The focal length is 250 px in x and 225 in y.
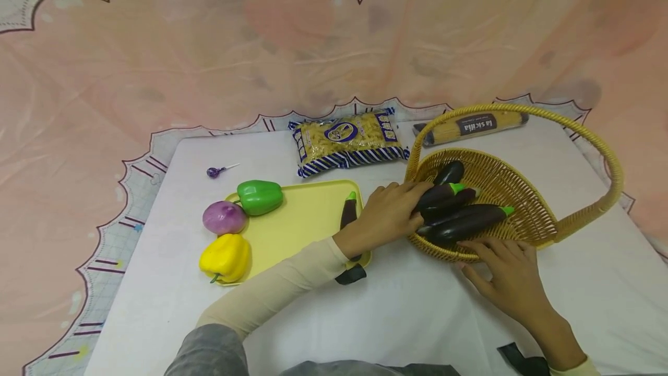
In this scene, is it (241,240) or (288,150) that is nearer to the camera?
(241,240)

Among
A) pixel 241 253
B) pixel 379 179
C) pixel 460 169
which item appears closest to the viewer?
pixel 241 253

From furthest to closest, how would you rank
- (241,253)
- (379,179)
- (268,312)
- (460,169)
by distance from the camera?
(379,179) → (460,169) → (241,253) → (268,312)

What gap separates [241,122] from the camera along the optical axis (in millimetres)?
640

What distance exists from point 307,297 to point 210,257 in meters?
0.184

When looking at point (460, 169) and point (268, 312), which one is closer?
point (268, 312)

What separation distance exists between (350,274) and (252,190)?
27.1 centimetres

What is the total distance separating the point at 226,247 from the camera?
1.427 ft

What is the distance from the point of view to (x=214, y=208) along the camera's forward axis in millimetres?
481

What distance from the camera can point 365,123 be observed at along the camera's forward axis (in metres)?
0.591

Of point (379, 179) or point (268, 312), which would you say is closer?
point (268, 312)

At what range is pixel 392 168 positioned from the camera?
0.591 meters

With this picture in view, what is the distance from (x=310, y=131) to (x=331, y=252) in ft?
1.223

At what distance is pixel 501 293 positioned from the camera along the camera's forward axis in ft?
1.155

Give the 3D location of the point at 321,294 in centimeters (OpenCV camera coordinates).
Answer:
(-3.4, 21.2, 44.9)

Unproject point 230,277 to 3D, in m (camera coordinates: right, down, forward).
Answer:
(-0.193, 0.172, 0.435)

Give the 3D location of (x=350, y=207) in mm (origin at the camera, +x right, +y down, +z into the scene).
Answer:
(20, 45, 521)

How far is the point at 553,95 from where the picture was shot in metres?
0.599

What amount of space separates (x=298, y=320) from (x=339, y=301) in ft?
0.260

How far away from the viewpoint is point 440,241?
0.463 m

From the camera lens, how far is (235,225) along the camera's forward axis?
492 mm

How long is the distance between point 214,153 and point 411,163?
50.2 cm

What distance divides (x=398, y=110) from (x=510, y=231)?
398 mm
